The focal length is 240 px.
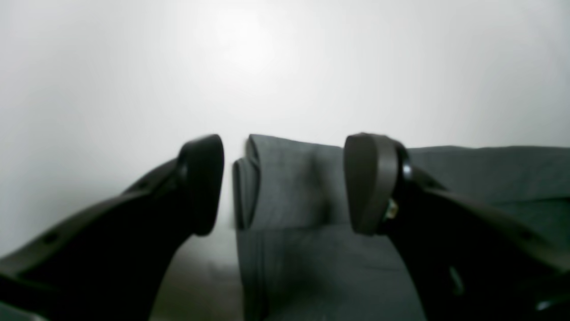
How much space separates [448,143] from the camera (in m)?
0.188

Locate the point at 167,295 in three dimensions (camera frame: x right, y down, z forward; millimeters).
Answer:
(-83, 90, 163)

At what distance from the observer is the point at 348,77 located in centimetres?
16.0

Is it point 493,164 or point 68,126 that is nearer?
point 68,126

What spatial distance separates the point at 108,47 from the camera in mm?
124

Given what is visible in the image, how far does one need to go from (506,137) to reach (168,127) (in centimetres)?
26.5

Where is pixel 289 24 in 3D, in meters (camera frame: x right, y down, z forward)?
(0.000, -0.082, 0.143)

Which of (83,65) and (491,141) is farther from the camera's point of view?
(491,141)

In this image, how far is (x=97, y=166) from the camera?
133 millimetres

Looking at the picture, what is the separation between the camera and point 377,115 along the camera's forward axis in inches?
6.77

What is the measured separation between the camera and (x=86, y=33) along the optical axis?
0.120 meters

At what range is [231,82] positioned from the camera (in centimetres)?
14.2

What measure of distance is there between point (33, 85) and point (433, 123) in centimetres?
24.8

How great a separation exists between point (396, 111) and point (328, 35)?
2.84 inches

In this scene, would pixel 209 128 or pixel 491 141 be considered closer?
pixel 209 128

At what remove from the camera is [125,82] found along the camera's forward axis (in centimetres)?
12.9

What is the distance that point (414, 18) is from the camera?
6.34 inches

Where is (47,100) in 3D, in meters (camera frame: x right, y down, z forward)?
(-0.124, -0.032, 0.122)

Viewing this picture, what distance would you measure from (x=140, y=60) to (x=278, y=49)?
75 mm

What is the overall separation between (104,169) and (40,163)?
31 mm
